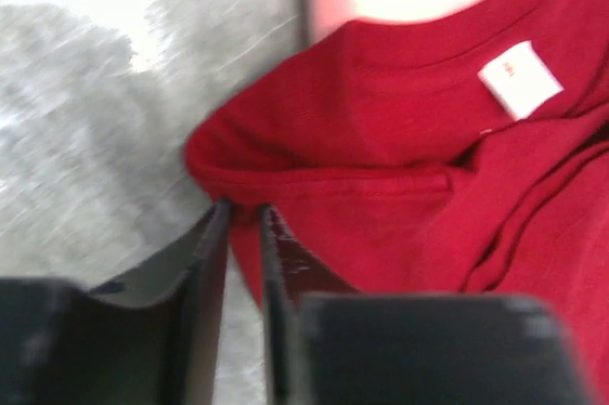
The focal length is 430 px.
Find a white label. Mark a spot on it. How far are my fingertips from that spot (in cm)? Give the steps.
Where the fingertips would meet: pixel (243, 211), depth ≈ 14.9 cm
White label: pixel (519, 79), depth ≈ 16.9 cm
Forward = object depth − fingertip depth = 16.9 − 14.9 = 2.0 cm
Right of the fingertips ≈ 11.0 cm
Down from the fingertips ≈ -5.0 cm
Distance = √(forward² + right² + down²) = √(2.0² + 11.0² + (-5.0)²) = 12.2 cm
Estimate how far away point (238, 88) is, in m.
0.16
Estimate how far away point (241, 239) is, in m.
0.17
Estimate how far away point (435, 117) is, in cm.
16.2
